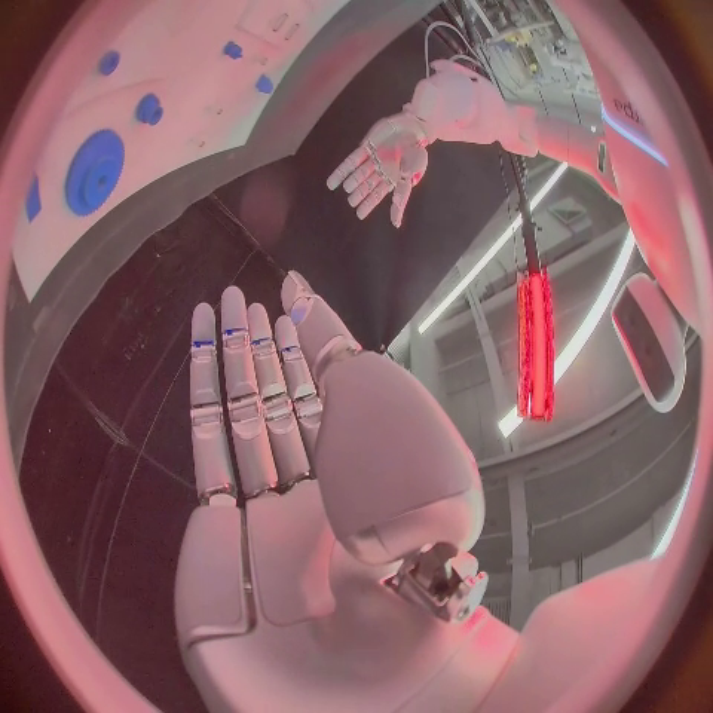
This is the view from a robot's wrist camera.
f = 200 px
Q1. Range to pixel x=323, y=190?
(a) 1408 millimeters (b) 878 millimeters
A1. (b) 878 millimeters

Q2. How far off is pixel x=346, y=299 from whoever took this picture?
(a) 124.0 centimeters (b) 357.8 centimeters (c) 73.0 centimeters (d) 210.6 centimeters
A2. (a) 124.0 centimeters

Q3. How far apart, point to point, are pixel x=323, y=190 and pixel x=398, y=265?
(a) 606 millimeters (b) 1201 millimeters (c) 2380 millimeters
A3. (a) 606 millimeters

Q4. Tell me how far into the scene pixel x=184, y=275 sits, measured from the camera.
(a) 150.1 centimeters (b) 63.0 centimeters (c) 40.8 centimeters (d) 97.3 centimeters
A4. (b) 63.0 centimeters

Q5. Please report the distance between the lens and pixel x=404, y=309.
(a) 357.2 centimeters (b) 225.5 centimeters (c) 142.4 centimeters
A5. (c) 142.4 centimeters

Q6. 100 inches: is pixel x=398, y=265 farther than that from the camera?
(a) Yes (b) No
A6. (b) No

